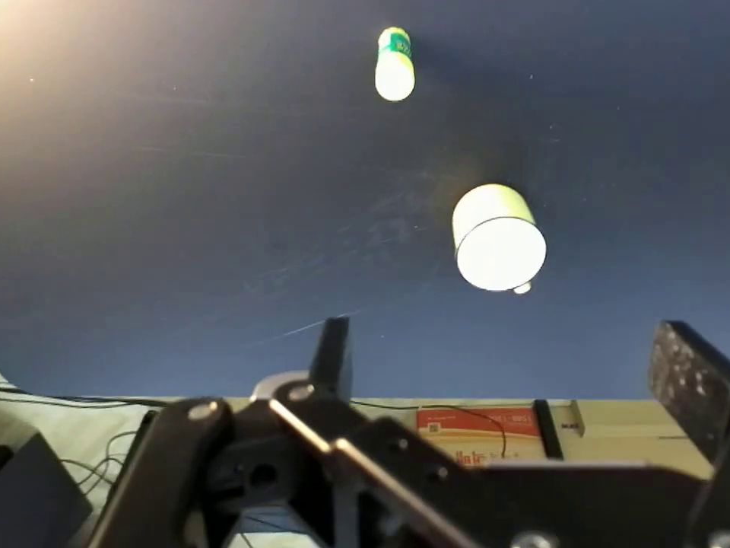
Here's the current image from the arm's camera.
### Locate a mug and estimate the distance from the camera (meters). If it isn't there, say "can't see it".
[493, 201], 0.591 m

